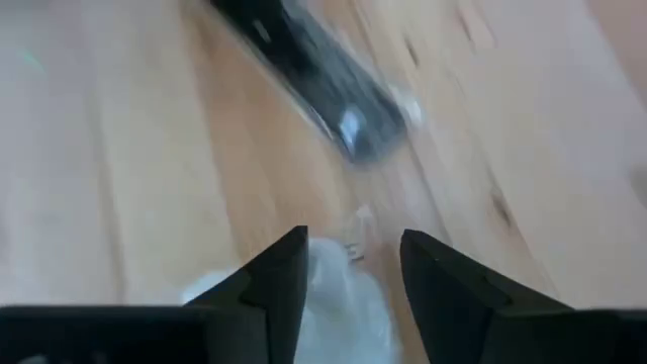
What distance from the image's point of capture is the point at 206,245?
4.96 inches

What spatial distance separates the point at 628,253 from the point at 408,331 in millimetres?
87

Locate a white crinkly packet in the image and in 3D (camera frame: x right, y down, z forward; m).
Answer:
(339, 297), at (0.006, 0.042, 0.120)

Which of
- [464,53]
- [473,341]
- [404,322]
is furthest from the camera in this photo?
[464,53]

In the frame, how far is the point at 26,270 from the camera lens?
12.6cm

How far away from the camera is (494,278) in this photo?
0.069 metres

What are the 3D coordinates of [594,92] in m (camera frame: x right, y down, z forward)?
(0.113, -0.038, 0.135)

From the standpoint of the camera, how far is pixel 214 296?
6.1 centimetres

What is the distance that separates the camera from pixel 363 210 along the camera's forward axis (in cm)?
12.7

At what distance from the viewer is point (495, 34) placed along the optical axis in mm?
142

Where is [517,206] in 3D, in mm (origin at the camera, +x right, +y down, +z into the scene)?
(75, 9, 126)

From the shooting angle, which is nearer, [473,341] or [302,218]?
[473,341]

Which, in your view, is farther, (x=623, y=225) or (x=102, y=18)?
(x=102, y=18)

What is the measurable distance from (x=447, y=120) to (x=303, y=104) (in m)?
0.059

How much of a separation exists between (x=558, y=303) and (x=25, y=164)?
18.6 cm

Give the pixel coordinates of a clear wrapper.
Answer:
(324, 75)

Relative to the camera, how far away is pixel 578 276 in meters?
0.120

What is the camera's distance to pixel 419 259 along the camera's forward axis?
0.088 m

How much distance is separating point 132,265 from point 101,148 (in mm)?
51
